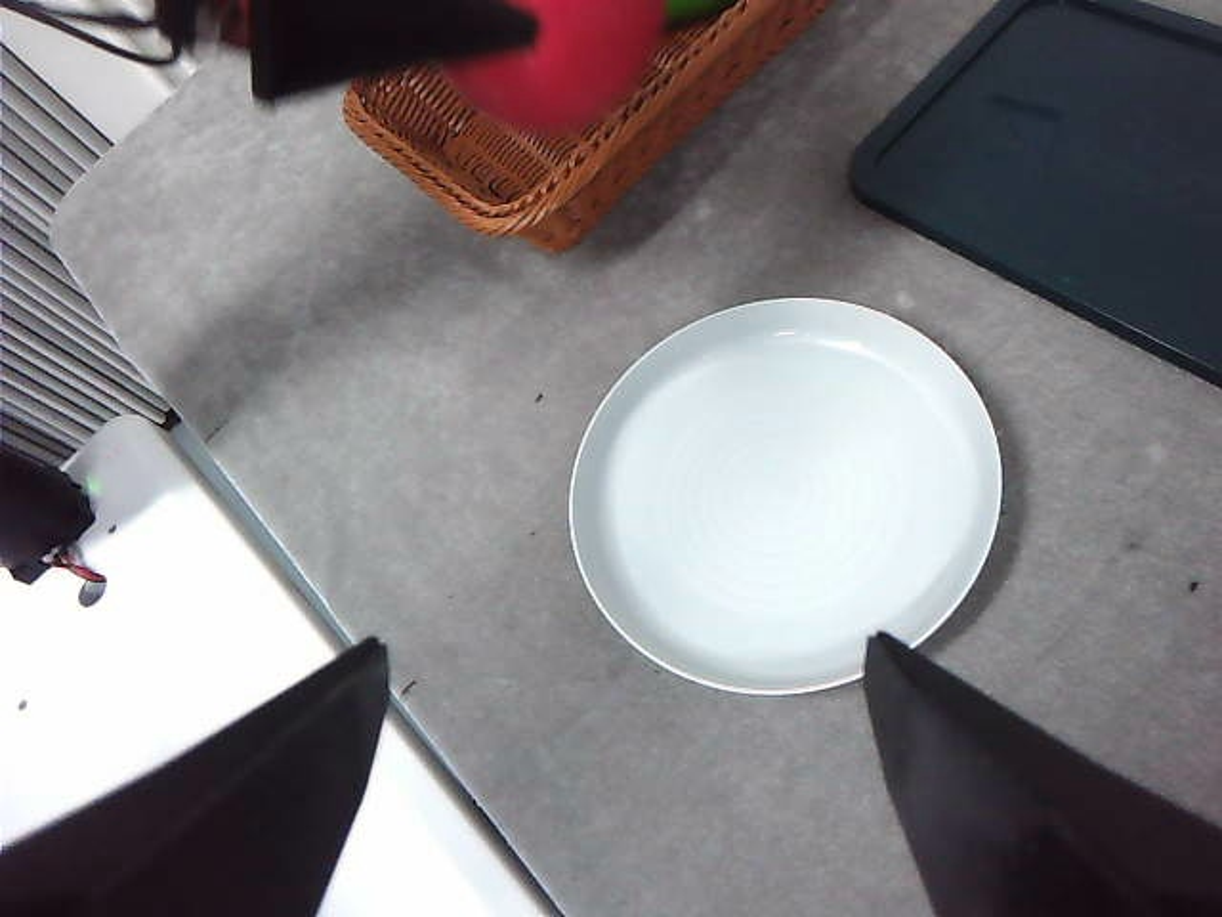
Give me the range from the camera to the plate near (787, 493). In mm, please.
384 millimetres, roughly.
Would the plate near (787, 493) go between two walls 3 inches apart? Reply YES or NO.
NO
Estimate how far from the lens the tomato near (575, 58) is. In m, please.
Around 0.285 metres.
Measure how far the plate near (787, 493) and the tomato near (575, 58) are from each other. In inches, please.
About 7.8 inches, straight-line.
